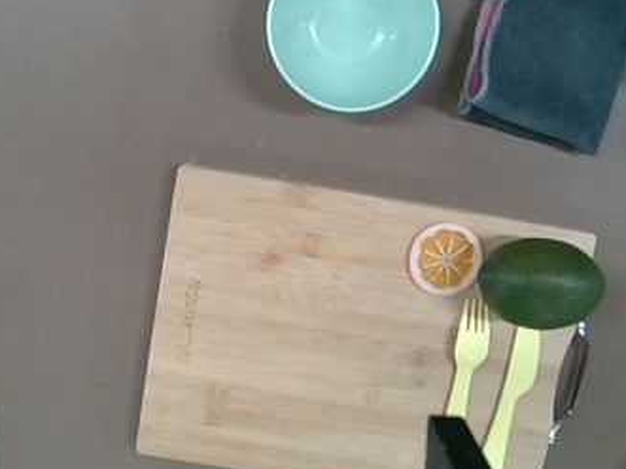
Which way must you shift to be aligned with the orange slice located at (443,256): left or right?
Right

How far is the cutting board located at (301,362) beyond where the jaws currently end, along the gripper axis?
40.1 cm

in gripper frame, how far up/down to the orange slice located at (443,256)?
Down: 5.6 cm

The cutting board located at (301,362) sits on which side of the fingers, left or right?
Right

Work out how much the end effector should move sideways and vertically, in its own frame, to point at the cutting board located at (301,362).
Right: 4.3 cm; down: 14.3 cm

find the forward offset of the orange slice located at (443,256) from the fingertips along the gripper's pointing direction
39.4 cm

